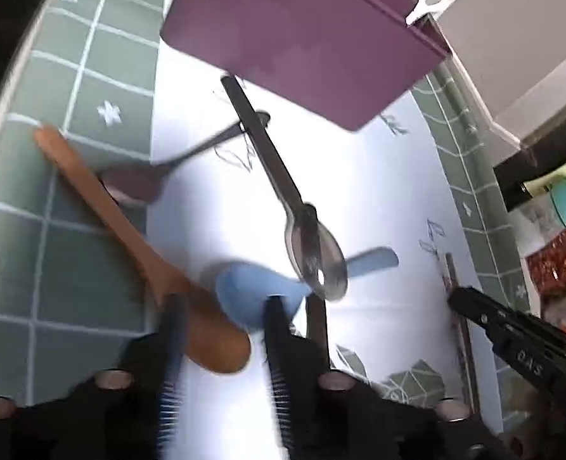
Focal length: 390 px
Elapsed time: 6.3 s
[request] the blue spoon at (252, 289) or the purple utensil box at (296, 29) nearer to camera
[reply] blue spoon
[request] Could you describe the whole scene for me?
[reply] A camera looks down at a surface with a white area bordered by green squares and leaf drawings, where brown, blue and dark utensils are spread about. A purple box sits at the top, and blurry dark gripper parts show at the bottom.
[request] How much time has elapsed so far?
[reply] The elapsed time is 6.3 s.
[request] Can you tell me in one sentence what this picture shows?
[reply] Several kitchen utensils lie scattered on a white and green tiled-pattern surface next to a purple box, with dark gripper fingers at the bottom edge.
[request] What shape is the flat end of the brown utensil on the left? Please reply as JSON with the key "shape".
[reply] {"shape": "roughly rectangular with rounded corners"}
